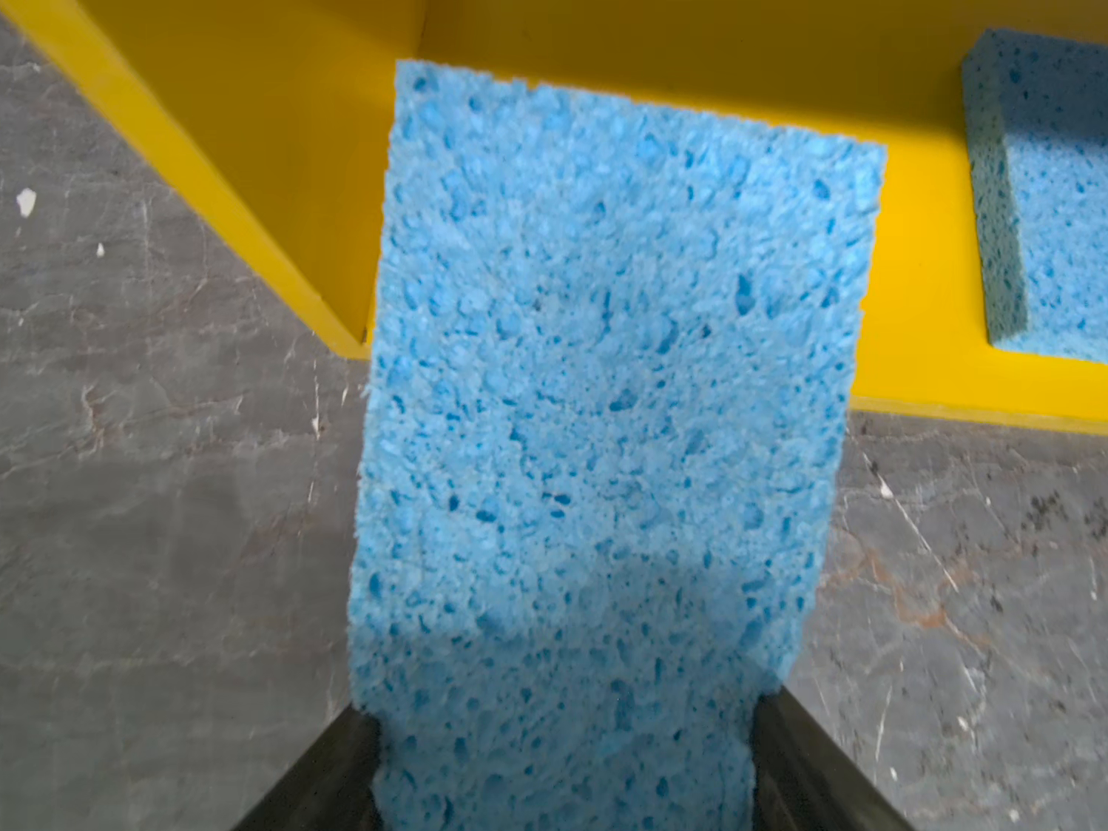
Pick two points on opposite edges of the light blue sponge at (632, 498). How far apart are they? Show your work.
True size ~ 7.2 cm
Opposite edges: (359, 466), (829, 521)
Size in the image = sqrt((829 - 359)**2 + (521 - 466)**2) = 473 px
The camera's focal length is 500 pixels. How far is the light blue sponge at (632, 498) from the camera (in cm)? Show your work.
Distance = focal length * true size / size in the image = 500 * 7.2 / 473 = 7.6 cm
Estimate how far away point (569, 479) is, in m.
0.07
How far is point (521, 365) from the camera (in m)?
0.07
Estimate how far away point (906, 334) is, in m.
0.17
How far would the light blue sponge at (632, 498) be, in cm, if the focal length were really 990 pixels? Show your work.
Distance = focal length * true size / size in the image = 990 * 7.2 / 473 = 15.1 cm
